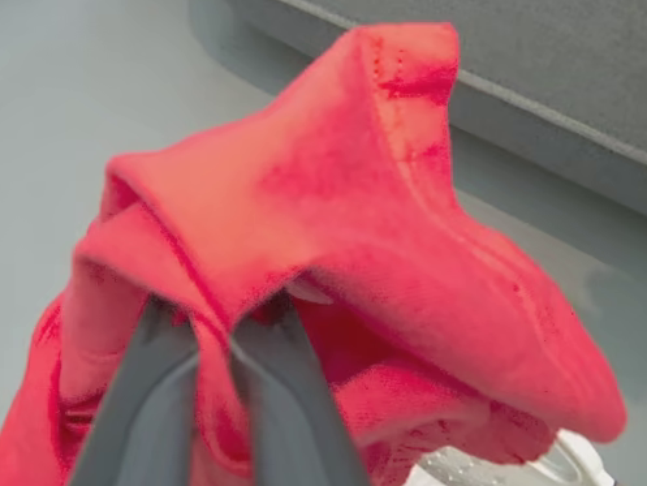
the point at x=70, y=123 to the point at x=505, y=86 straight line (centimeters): 33
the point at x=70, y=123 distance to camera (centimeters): 50
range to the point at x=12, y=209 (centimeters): 46
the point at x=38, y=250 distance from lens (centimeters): 44
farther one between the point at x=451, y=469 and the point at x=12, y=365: point at x=12, y=365
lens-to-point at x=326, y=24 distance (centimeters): 44
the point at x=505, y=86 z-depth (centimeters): 42
